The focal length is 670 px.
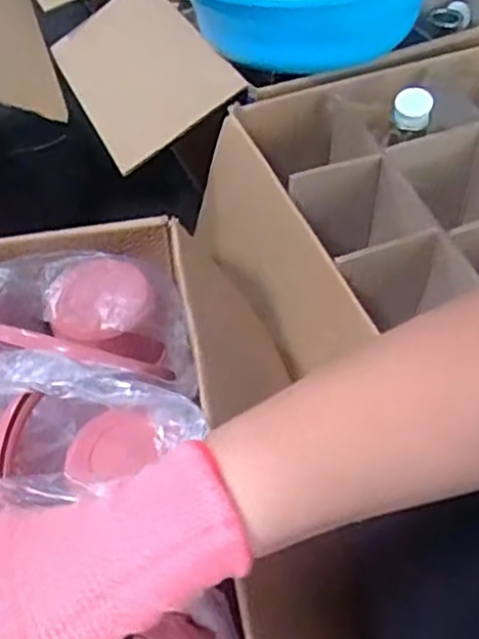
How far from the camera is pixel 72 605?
18.8cm

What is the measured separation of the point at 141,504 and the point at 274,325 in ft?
1.86

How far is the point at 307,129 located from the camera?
36.32 inches

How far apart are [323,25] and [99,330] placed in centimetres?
51.6

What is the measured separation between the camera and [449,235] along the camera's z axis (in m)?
0.72

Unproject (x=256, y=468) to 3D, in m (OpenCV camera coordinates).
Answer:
(0.005, 0.048, 0.216)

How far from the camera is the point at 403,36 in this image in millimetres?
945

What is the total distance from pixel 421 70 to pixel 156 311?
2.008 ft

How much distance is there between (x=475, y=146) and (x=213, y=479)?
72.9 centimetres

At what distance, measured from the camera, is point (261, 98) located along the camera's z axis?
907 mm

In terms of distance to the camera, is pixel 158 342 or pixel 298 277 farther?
pixel 298 277

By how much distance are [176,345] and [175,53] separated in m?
0.61

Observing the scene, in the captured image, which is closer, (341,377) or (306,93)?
(341,377)

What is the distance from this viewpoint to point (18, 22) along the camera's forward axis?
1.11 m

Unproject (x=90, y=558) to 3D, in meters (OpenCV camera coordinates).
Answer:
(-0.043, 0.070, 0.194)

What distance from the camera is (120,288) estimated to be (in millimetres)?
606

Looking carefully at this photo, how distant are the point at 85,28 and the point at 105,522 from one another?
109.6cm

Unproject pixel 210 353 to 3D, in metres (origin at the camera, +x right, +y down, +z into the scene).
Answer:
(-0.025, 0.029, 0.562)

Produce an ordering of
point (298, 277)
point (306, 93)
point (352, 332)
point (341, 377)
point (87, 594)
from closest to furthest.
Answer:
point (87, 594) → point (341, 377) → point (352, 332) → point (298, 277) → point (306, 93)

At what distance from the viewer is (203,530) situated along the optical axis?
20.2cm

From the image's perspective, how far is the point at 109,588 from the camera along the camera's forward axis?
0.19 meters

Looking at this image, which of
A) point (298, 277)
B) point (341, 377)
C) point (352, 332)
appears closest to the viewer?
point (341, 377)

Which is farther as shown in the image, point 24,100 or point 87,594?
point 24,100
